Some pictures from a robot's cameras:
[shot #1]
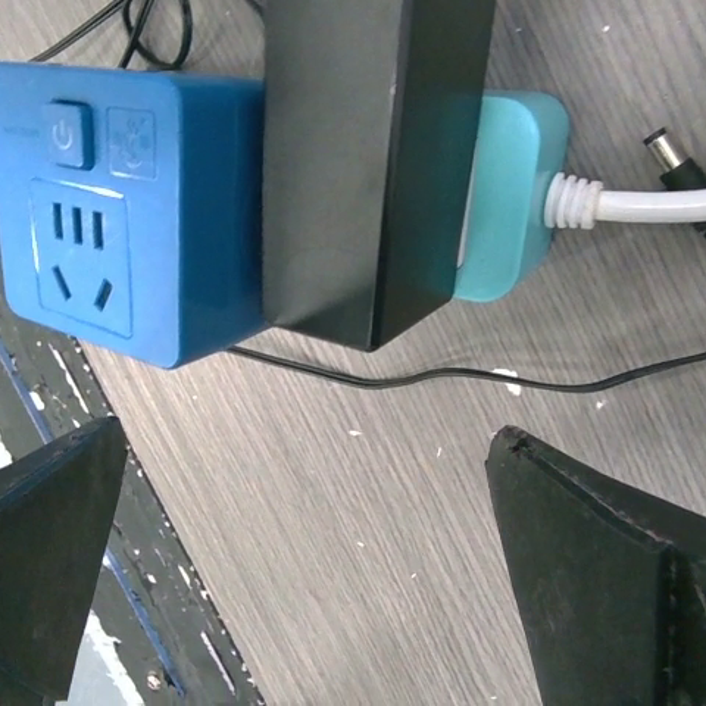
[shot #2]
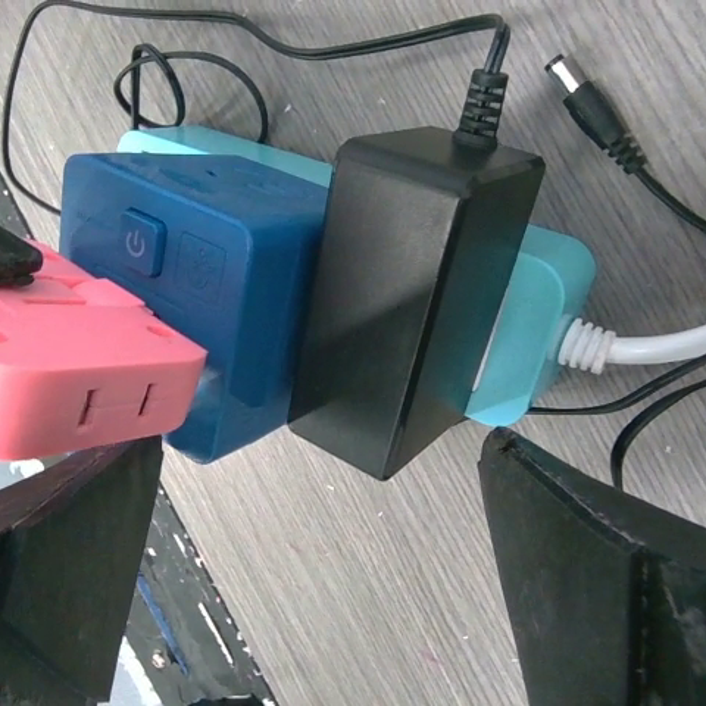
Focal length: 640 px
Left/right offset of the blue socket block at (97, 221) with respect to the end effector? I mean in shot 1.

left by 4.3 centimeters

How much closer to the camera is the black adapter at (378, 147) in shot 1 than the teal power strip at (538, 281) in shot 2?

3.6 centimeters

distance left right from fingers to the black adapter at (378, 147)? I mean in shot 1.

right by 1.4 centimeters

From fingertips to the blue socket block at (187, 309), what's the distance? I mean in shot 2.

approximately 4.2 centimeters

